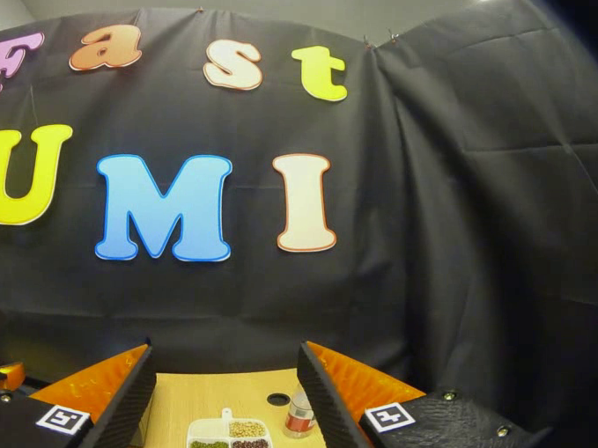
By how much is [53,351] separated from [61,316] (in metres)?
0.13

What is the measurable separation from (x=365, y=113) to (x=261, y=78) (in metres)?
0.36

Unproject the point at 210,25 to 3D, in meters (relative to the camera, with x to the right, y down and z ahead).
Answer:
(-0.227, -0.741, 0.667)

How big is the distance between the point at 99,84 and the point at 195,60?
0.28 m

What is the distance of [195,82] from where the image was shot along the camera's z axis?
642 mm

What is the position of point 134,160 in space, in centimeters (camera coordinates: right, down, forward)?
(-38.5, -17.9, 57.7)

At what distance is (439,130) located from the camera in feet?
2.51

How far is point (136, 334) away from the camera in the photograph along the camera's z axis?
55.7cm

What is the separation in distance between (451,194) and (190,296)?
0.79m

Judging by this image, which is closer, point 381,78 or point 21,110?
point 21,110

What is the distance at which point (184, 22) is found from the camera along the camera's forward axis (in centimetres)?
62.5

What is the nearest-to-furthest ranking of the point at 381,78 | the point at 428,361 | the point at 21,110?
the point at 21,110
the point at 428,361
the point at 381,78

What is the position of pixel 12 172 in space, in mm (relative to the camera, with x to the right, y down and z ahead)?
(-709, -166, 426)

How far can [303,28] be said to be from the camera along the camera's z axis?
81.3 centimetres

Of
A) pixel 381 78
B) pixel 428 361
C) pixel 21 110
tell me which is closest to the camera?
pixel 21 110

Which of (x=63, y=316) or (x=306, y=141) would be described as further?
(x=306, y=141)

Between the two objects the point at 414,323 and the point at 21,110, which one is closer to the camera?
the point at 21,110

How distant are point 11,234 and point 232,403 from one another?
0.72 m

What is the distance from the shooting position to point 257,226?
69.6cm

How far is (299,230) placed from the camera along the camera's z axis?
28.92 inches

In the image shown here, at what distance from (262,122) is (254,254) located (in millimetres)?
400

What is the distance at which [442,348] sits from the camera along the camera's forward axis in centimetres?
70.6

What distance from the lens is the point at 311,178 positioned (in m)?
0.76
